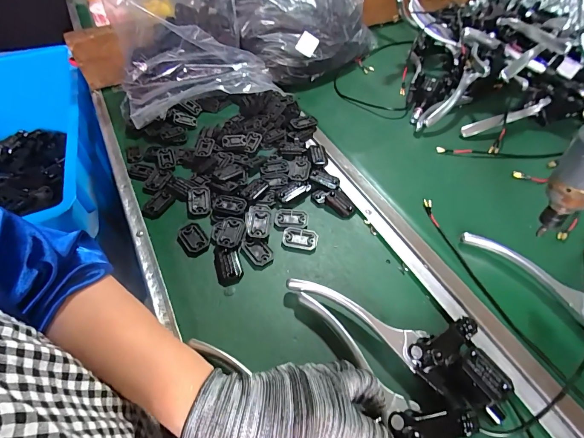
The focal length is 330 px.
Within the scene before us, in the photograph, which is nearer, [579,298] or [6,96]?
[579,298]

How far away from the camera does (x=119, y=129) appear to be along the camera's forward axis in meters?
0.517

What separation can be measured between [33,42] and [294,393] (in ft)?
3.620

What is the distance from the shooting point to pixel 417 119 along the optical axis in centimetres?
53.0

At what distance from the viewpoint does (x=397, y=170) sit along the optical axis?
0.479 m

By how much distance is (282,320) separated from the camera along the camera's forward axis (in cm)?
33.8

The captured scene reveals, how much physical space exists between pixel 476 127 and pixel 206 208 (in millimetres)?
432

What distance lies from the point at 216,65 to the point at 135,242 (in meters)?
0.329

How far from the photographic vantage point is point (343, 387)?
24.1cm

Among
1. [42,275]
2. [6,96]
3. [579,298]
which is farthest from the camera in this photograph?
[6,96]

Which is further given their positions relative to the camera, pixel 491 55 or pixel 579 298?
pixel 491 55

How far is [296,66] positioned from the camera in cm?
58.4

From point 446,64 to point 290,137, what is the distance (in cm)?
41.3

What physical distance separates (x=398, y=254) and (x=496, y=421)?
17.6 cm

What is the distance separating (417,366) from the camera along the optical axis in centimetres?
29.2

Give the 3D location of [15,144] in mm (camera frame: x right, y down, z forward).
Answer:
(-651, -176, 773)

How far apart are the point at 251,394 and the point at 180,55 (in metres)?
0.520

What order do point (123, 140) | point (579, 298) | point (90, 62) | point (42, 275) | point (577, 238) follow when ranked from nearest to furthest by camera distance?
point (42, 275) → point (579, 298) → point (577, 238) → point (123, 140) → point (90, 62)

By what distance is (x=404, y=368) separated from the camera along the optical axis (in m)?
0.305

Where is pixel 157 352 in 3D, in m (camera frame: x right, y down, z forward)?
(-0.101, 0.100, 0.246)

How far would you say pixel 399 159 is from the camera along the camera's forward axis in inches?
19.38

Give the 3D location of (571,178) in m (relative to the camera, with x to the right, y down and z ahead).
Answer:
(0.220, -0.032, 0.258)

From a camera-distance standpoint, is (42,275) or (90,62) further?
(90,62)
